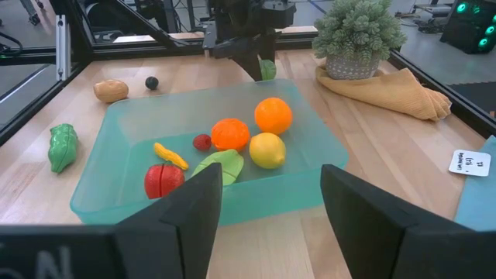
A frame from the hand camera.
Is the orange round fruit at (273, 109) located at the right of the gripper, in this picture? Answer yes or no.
yes

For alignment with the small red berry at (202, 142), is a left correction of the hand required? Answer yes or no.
yes

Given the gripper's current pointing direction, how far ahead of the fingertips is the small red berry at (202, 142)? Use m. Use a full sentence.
The along-axis distance from the fingertips to the small red berry at (202, 142) works out to 0.224 m.

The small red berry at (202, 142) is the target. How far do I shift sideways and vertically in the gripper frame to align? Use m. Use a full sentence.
In the gripper's own frame, pointing the fingers straight at the small red berry at (202, 142) calls for a shift of 0.072 m left and 0.071 m down.

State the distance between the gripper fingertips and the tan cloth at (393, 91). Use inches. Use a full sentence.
The gap between the jaw tips and the tan cloth at (393, 91) is about 15.6 in.

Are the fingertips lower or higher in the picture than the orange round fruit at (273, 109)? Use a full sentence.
In the picture, the fingertips appear lower than the orange round fruit at (273, 109).

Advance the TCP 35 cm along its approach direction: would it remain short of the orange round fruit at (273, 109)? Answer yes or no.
no

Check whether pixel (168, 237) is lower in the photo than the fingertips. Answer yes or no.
Yes.

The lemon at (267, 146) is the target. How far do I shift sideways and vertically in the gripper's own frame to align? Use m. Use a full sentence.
The sideways and vertical offset from the gripper's axis to the lemon at (267, 146) is 0.013 m right and 0.060 m down.

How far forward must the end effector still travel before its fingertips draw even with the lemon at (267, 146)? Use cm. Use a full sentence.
Ignoring sideways offset, the lemon at (267, 146) is ahead of the fingertips along the tool axis by 18.0 cm.

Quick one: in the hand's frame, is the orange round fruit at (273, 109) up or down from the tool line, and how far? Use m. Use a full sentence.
The TCP, moving up or down in gripper coordinates to center on the orange round fruit at (273, 109), needs to go 0.029 m down.

